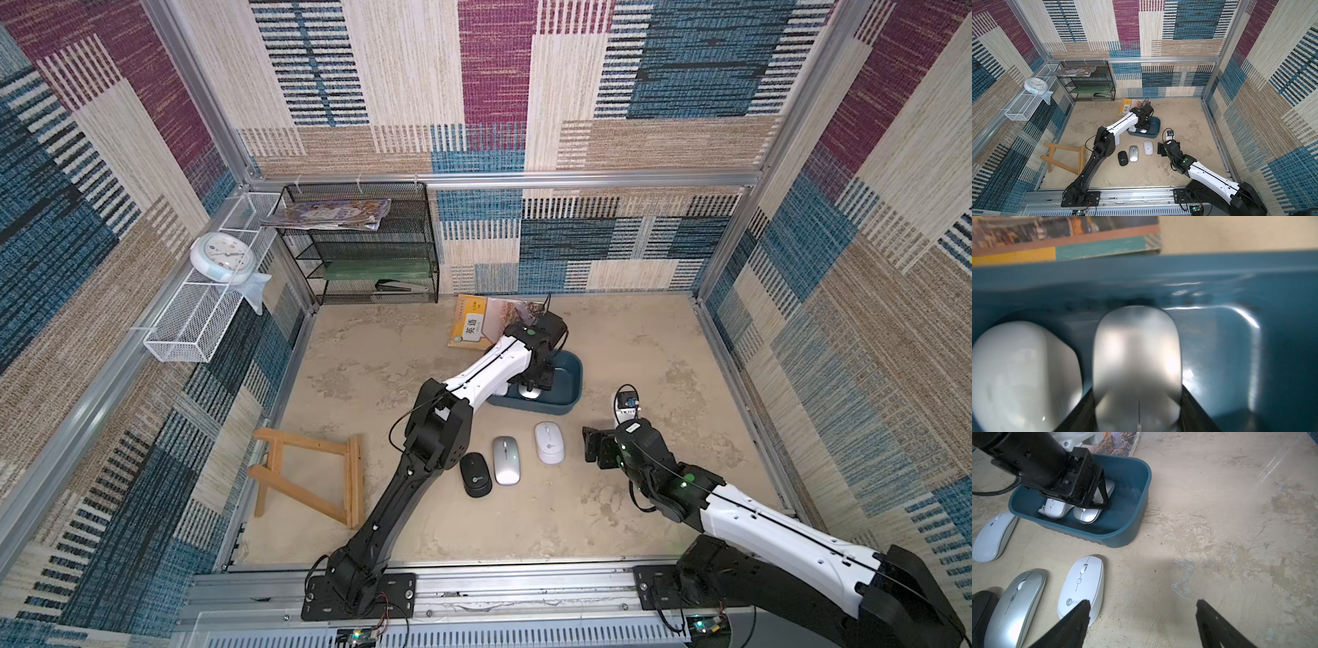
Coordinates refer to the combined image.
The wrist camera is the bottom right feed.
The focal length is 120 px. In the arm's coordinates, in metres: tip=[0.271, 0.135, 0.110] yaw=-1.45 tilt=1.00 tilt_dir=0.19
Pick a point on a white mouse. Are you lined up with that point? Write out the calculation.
White mouse: at (1055, 508)
Where the gripper would land if it went straight down: (1150, 611)
Offset right in the image ≈ -0.196 m
Offset up in the image ≈ 0.176 m
Image right, in the arm's axes = (cos(yaw), sin(yaw)) = (cos(-1.45), sin(-1.45)) = (0.121, -0.993)
Image up, in the arm's axes = (-sin(yaw), cos(yaw)) = (0.993, 0.121)
Move = offset right × image right + offset up × image up = -0.196 × (0.121, -0.993) + 0.176 × (0.993, 0.121) = (0.151, 0.216) m
Goal = tip + move = (0.271, 0.135) + (0.151, 0.216) = (0.422, 0.351) m
Length of the move = √(0.151² + 0.216²) = 0.264 m
Lined up (within 0.02 m)? 0.264 ≥ 0.02, so no
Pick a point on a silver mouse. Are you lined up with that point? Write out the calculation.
Silver mouse: at (1088, 516)
Where the gripper would land if it went straight down: (1150, 611)
Offset right in the image ≈ -0.123 m
Offset up in the image ≈ 0.158 m
Image right, in the arm's axes = (cos(yaw), sin(yaw)) = (cos(-1.45), sin(-1.45)) = (0.121, -0.993)
Image up, in the arm's axes = (-sin(yaw), cos(yaw)) = (0.993, 0.121)
Move = offset right × image right + offset up × image up = -0.123 × (0.121, -0.993) + 0.158 × (0.993, 0.121) = (0.142, 0.141) m
Goal = tip + move = (0.271, 0.135) + (0.142, 0.141) = (0.413, 0.276) m
Length of the move = √(0.142² + 0.141²) = 0.200 m
Lined up (within 0.02 m)? 0.200 ≥ 0.02, so no
